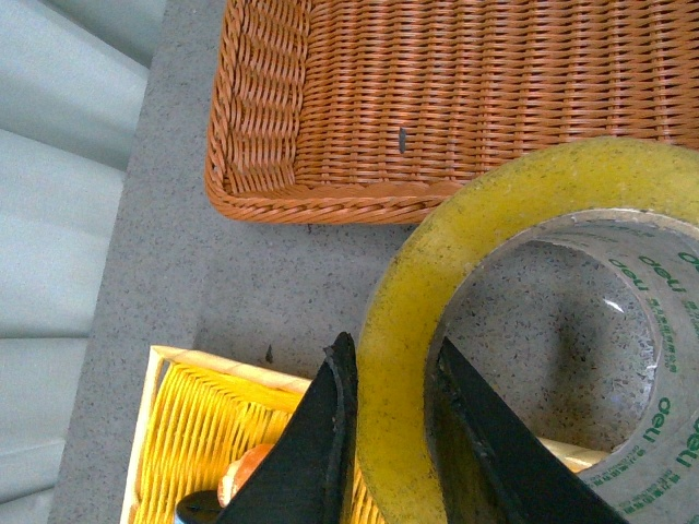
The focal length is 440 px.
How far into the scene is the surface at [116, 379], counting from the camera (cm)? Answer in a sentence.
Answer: The depth is 39.1 cm.
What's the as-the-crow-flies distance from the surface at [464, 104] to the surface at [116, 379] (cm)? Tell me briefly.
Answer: About 36.9 cm apart.
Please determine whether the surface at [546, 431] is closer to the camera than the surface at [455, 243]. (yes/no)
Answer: no
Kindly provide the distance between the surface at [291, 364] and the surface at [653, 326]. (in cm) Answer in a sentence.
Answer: It comes to 22.8 cm.
